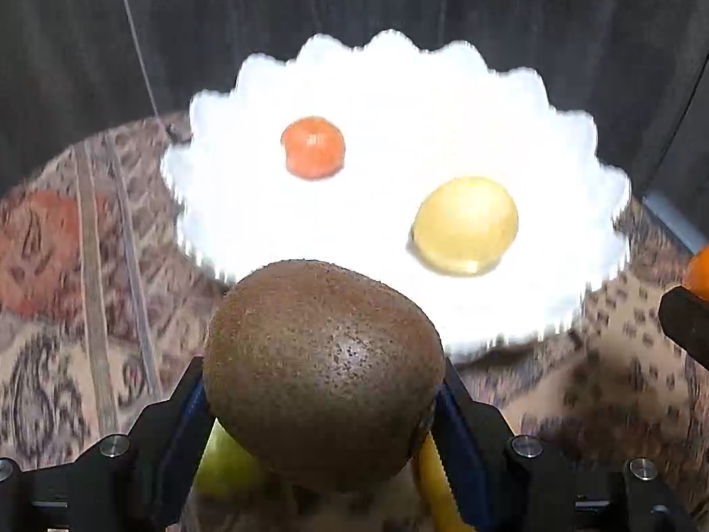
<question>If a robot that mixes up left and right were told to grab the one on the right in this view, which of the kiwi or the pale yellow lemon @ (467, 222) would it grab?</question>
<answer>the kiwi</answer>
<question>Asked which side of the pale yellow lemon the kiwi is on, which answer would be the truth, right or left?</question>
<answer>left</answer>
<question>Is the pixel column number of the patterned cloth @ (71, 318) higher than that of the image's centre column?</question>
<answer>no</answer>
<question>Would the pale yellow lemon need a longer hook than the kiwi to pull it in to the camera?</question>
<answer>yes</answer>
